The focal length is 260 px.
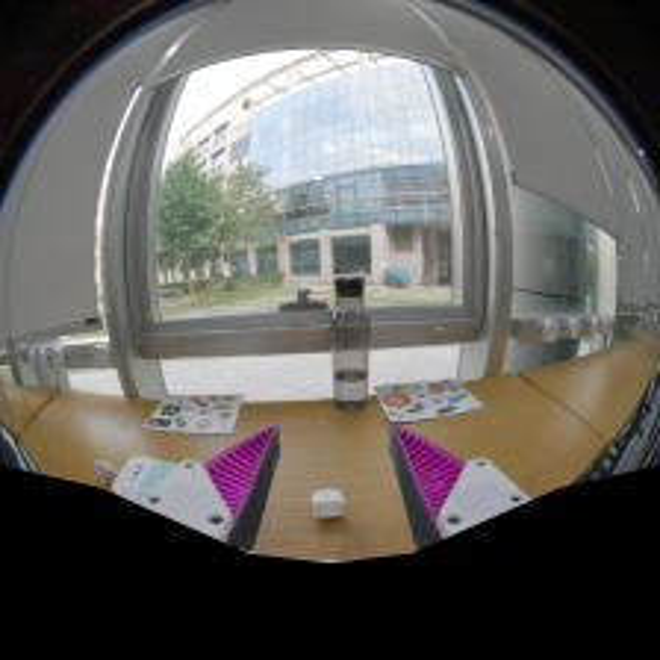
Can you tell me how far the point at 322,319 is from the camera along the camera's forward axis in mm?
578

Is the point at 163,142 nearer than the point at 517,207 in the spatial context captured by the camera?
Yes

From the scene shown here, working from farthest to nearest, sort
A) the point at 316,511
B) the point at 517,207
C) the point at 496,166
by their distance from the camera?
the point at 517,207
the point at 496,166
the point at 316,511

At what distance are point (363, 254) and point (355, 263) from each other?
31mm

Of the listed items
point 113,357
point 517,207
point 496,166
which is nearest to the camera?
point 496,166

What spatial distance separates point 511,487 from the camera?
0.213 ft

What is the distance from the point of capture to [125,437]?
1.139 ft

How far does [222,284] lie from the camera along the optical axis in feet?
1.928

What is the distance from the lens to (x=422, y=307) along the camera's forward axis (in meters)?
0.600

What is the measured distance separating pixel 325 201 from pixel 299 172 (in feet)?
0.336

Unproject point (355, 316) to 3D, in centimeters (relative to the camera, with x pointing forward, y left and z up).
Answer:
(45.6, -4.3, 2.2)

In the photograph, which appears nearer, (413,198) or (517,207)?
(413,198)

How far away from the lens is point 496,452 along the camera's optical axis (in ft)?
1.022

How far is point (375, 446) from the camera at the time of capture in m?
0.378

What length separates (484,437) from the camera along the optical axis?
1.161 feet

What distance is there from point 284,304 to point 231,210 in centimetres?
27.2

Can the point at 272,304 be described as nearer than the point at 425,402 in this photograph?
No

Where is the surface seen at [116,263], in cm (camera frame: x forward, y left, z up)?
(44.4, 52.3, 16.0)

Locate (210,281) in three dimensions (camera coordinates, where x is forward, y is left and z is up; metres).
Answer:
(0.583, 0.297, 0.119)

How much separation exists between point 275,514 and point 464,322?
0.577 m

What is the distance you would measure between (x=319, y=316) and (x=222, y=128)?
23.19 inches

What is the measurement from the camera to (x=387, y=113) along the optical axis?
503 mm

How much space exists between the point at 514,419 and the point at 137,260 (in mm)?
924
